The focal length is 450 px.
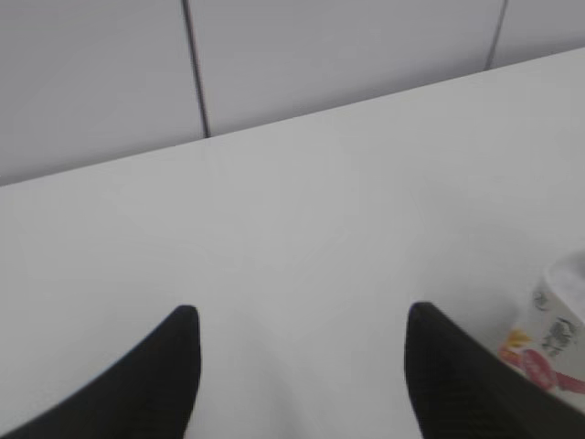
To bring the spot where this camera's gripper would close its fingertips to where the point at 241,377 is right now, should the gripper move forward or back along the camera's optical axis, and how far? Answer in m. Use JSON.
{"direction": "forward", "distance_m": 0.148}

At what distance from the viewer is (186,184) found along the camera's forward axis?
39.0 centimetres

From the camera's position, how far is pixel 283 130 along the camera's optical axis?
1.498ft

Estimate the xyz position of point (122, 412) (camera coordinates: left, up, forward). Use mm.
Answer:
(28, -33, 73)

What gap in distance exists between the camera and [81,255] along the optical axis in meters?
0.33

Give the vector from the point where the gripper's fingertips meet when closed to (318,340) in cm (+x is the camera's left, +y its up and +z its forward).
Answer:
(-1.3, -5.4, 16.8)

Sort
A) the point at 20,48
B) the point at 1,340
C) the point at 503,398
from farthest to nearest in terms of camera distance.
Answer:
the point at 20,48
the point at 1,340
the point at 503,398

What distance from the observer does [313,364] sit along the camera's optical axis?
0.907ft

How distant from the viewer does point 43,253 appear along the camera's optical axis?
1.077ft

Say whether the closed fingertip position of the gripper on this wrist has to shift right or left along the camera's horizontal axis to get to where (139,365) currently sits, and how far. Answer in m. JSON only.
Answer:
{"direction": "left", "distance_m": 0.032}

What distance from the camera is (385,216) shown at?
0.37 meters

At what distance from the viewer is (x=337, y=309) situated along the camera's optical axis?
306 millimetres

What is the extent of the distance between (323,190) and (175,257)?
138mm

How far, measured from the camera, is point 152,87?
1.413 feet

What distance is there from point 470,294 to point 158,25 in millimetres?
342

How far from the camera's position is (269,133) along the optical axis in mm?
452

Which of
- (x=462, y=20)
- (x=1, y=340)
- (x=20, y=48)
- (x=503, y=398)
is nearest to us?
(x=503, y=398)

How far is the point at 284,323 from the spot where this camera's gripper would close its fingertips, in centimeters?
18.2

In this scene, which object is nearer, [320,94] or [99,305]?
[99,305]

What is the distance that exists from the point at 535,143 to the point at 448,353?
43.2 centimetres

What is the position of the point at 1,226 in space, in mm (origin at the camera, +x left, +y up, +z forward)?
(226, -15, 347)

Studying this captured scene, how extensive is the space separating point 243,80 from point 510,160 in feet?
0.90

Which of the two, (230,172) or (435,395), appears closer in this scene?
(435,395)

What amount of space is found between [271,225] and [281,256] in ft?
0.11

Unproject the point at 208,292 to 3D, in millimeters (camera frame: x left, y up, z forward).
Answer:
(60, -59, 310)

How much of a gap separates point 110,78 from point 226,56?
110 mm
